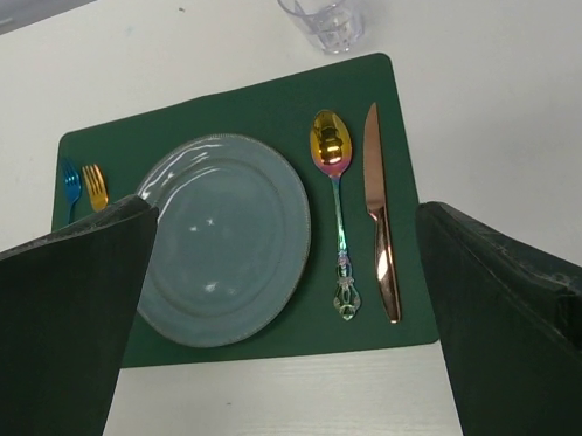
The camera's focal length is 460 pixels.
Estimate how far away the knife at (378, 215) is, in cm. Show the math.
Actual size ≈ 20.4 cm
Edges: (367, 115), (391, 322)
Size in the image = √((391 − 367)² + (322 − 115)²) = 208 px
Distance from the camera = focal length × actual size / size in the image = 460 × 20.4 / 208 = 45.1 cm
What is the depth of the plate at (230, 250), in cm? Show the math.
Actual size ≈ 21.5 cm
Edges: (223, 136), (225, 344)
Size in the image = √((225 − 223)² + (344 − 136)²) = 208 px
Distance from the camera = focal length × actual size / size in the image = 460 × 21.5 / 208 = 47.5 cm
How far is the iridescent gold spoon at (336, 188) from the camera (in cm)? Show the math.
Actual size ≈ 20.0 cm
Edges: (325, 110), (355, 314)
Size in the image = √((355 − 325)² + (314 − 110)²) = 206 px
Distance from the camera = focal length × actual size / size in the image = 460 × 20.0 / 206 = 44.7 cm
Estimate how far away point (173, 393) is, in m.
0.459
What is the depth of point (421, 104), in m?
0.472
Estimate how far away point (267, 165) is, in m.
0.487
